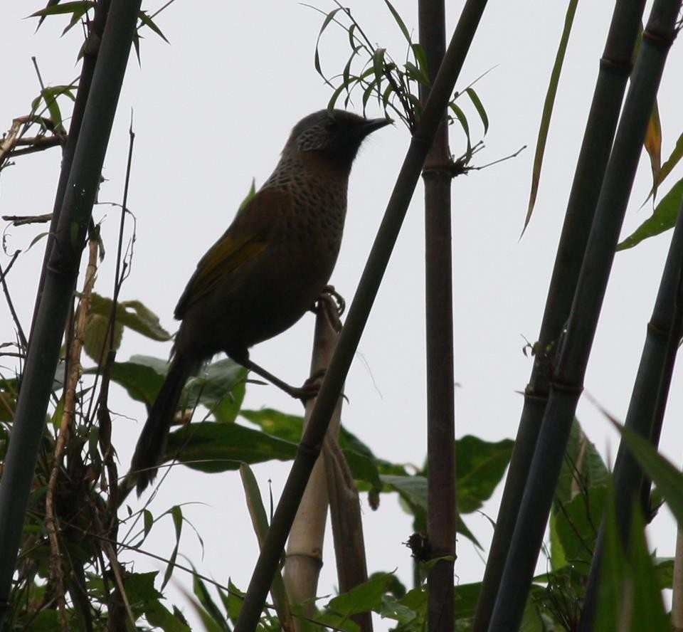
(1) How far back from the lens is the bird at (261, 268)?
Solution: 0.784 m
